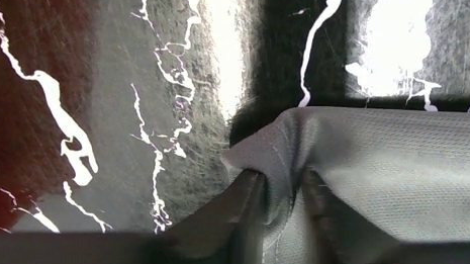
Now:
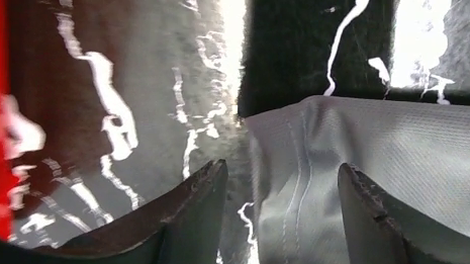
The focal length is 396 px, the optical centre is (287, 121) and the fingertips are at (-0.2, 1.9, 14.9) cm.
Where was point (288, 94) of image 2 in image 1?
[261, 107]
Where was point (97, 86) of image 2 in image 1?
[48, 108]
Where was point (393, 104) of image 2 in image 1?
[374, 113]
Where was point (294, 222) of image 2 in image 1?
[274, 247]
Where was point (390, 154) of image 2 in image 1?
[373, 168]
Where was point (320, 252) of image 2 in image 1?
out of view
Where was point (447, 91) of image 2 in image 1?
[433, 96]
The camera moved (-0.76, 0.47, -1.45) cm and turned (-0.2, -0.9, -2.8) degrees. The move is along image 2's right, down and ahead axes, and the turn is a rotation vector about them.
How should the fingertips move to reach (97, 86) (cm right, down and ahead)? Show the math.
In image 1: (48, 108)
Lens distortion: small
Corrected for the turn = (48, 108) rotated by (0.2, 0.9, 2.8) degrees = (57, 95)
Shift in x = 57 - 97 = -40 px
Pixels from centre = 57 - 287 = -230 px
Depth = (focal length * move right - pixels from centre * move ahead) / shift = (396 * (-0.76) - (-230) * (-1.45)) / (-40) = (-300.96 - 333.5) / (-40) = -634.46 / (-40) = 15.9 cm
Right of the camera = (x - centre x) * depth / focal length = (97 - 287) * 15.9 / 396 = -7.6 cm
Down from the camera = (y - centre y) * depth / focal length = (86 - 121) * 15.9 / 396 = -1.4 cm
From the fingertips = (right, down, depth) - fingertips = (-7.6, -1.4, 15.9) - (-0.2, 1.9, 14.9) = (-7.4, -3.3, 1.0) cm
Between the fingers? no
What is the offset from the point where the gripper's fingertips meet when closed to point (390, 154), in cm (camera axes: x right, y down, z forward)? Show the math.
In image 1: (373, 168)
Lens distortion: small
Corrected for the turn = (373, 168) rotated by (0.2, 0.9, 2.8) degrees = (377, 171)
Shift in y = 171 - 154 = 17 px
Pixels from centre = 171 - 121 = 50 px
Depth = (focal length * move down - pixels from centre * move ahead) / shift = (396 * 0.47 - 50 * (-1.45)) / 17 = (186.12 - (-72.5)) / 17 = 258.62 / 17 = 15.2 cm
Right of the camera = (x - centre x) * depth / focal length = (390 - 287) * 15.2 / 396 = 4.0 cm
Down from the camera = (y - centre y) * depth / focal length = (154 - 121) * 15.2 / 396 = 1.3 cm
From the fingertips = (right, down, depth) - fingertips = (4.0, 1.3, 15.2) - (-0.2, 1.9, 14.9) = (4.2, -0.6, 0.3) cm
Between the fingers? maybe
